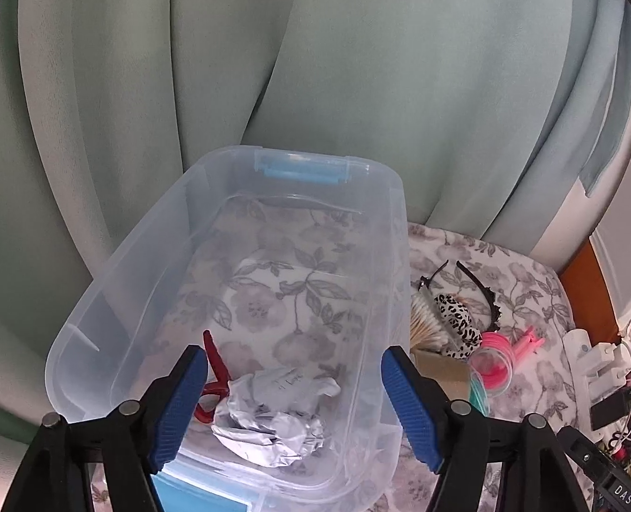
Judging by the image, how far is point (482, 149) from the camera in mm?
318

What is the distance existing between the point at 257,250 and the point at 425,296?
9.52 inches

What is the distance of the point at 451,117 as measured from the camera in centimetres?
32.0

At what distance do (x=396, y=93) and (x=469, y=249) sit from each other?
286 millimetres

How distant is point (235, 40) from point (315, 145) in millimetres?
175

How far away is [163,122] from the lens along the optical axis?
0.273 m

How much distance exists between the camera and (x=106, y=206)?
0.247m

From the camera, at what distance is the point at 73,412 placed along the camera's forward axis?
0.101 meters

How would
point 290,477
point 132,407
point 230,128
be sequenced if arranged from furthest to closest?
point 230,128 → point 290,477 → point 132,407

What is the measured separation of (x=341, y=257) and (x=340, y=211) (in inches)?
3.96

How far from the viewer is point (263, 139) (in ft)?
1.231

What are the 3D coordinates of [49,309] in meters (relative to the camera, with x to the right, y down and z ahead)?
(-0.331, 0.061, 0.243)

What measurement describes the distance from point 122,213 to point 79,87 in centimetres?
15.8

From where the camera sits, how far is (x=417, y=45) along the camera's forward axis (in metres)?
0.245

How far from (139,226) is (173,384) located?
17.3 centimetres

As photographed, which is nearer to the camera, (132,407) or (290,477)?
(132,407)

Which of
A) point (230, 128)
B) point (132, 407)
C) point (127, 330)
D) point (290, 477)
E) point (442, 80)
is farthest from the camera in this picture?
point (230, 128)

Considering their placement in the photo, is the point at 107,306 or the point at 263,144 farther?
the point at 263,144

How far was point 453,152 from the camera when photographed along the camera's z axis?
1.156ft

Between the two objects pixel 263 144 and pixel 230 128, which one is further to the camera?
pixel 263 144

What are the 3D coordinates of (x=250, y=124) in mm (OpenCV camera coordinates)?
(-86, -183, 363)

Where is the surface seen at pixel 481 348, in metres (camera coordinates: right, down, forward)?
(0.183, 0.096, 0.266)

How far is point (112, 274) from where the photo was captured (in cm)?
17.1
